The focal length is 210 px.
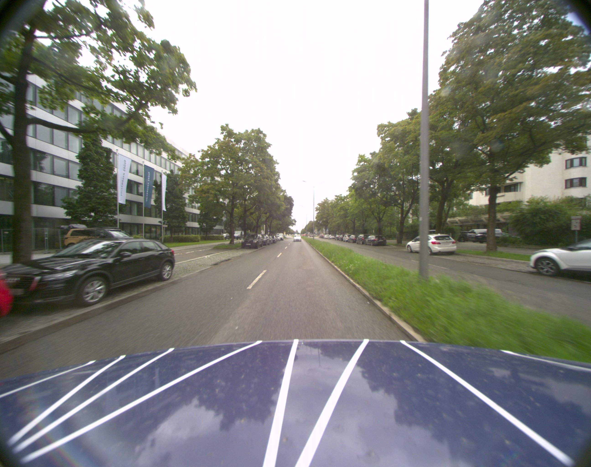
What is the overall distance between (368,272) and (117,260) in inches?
269

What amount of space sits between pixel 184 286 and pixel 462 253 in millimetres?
17887

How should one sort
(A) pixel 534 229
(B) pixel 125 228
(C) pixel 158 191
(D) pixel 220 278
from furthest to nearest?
(C) pixel 158 191 > (B) pixel 125 228 > (A) pixel 534 229 > (D) pixel 220 278

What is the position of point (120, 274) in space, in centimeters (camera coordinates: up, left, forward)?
(-103, 469, 552)

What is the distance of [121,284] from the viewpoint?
5.58 metres

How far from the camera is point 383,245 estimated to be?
91.5 ft

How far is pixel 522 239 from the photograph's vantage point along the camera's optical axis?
19.2m

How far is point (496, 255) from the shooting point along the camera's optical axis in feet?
42.6

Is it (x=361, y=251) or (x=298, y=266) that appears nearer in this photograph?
(x=298, y=266)

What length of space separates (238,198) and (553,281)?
66.9ft

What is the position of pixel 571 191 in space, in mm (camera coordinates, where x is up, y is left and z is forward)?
(6232, -38720, 29287)

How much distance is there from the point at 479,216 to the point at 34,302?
4488 cm

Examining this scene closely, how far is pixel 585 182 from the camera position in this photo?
28.7 metres

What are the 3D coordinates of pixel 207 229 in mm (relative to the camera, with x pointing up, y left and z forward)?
(1457, 20430, 47576)

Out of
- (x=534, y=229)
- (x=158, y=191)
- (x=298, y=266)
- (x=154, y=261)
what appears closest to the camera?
(x=154, y=261)

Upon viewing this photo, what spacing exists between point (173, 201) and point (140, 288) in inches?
1431

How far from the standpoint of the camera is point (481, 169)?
13.1m

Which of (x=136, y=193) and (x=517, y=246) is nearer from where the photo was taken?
(x=517, y=246)

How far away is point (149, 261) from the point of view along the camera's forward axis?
660 centimetres

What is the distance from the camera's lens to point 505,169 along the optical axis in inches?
469

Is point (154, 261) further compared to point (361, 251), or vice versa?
point (361, 251)

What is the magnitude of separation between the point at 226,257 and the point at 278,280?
9.61 m

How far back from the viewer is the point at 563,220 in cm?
1602
